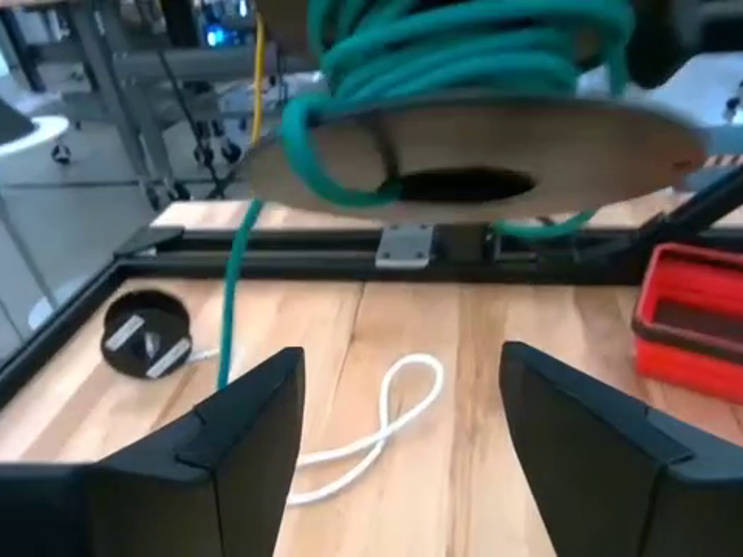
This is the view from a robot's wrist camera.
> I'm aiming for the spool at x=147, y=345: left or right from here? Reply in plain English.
Measured against the claw, the spool at x=147, y=345 lies left.
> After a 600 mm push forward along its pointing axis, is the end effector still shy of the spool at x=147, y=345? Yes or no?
No.
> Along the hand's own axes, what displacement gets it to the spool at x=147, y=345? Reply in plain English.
Move the gripper 178 mm to the left, 125 mm down and 255 mm forward.
